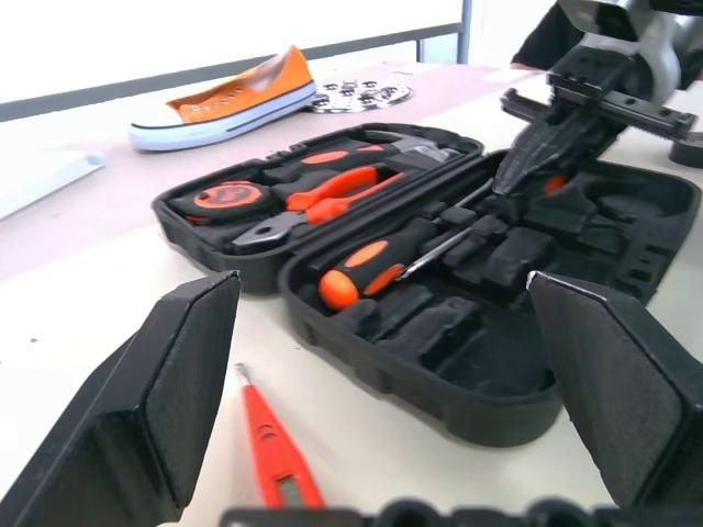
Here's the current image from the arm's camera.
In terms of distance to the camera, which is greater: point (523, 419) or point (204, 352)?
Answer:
point (523, 419)
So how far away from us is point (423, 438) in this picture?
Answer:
152mm
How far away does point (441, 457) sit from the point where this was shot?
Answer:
145mm
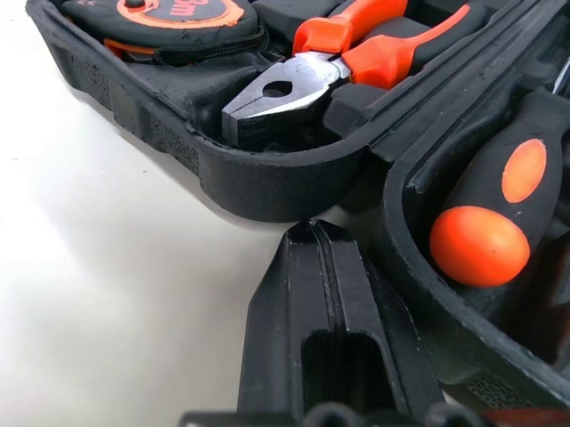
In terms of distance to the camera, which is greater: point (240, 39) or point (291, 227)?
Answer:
point (240, 39)
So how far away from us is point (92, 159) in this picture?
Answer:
114mm
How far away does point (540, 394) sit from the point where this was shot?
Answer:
55mm
